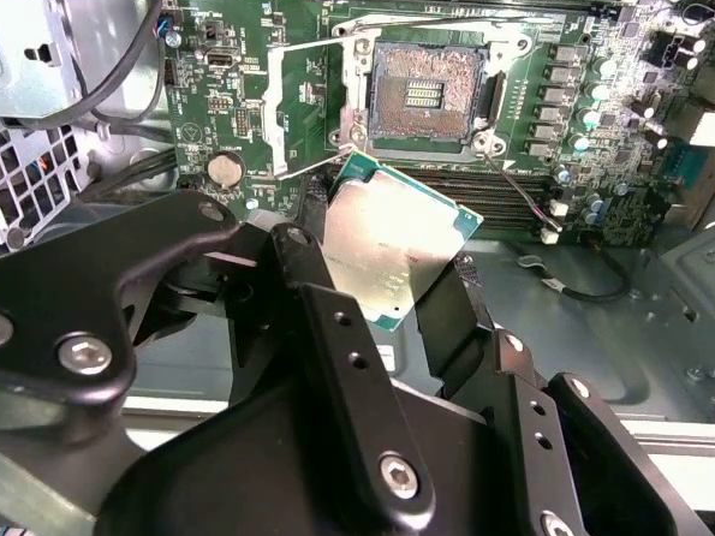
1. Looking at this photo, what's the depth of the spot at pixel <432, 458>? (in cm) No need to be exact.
8 centimeters
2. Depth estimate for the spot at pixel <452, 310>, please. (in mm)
141 millimeters
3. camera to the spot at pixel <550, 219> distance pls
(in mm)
288 millimeters
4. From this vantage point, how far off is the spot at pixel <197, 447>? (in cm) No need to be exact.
6 centimeters
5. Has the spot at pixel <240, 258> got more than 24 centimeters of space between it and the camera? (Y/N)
N
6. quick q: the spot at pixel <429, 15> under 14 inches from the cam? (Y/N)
Y
